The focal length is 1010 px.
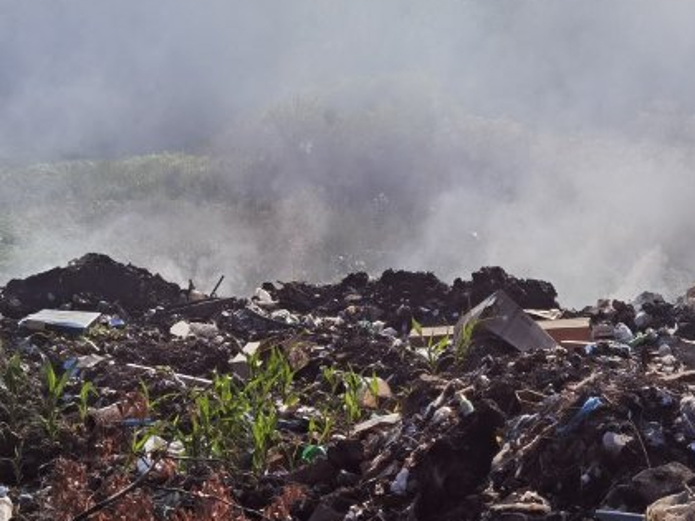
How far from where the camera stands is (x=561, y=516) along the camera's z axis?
11.9ft

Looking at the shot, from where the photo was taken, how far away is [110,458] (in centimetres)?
483

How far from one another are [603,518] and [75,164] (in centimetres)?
1637

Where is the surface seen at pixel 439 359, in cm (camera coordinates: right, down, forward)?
(60, 64, 652)

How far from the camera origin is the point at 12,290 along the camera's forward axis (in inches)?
362

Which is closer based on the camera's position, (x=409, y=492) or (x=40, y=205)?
(x=409, y=492)

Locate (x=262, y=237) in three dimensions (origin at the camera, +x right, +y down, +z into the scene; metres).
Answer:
(-1.24, -0.35, 15.00)

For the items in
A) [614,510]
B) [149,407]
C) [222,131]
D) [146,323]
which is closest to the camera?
[614,510]

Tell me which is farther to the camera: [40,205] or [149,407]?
[40,205]

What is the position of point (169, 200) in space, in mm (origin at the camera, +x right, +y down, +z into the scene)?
(-2799, -948, 16174)

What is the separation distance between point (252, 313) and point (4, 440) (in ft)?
11.7

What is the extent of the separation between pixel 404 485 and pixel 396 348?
287 centimetres

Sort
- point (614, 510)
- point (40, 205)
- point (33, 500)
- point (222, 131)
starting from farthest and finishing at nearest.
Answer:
point (222, 131) > point (40, 205) > point (33, 500) > point (614, 510)

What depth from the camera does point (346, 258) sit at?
14565 millimetres

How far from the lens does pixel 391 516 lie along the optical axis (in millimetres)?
4005

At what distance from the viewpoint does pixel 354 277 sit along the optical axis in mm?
9631

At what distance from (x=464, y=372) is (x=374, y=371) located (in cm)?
57

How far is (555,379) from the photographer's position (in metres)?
5.13

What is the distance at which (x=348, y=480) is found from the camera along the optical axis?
14.9ft

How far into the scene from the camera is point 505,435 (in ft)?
14.3

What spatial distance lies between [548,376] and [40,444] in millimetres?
2573

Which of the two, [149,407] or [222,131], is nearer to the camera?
[149,407]

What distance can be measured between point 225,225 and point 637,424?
11549 millimetres
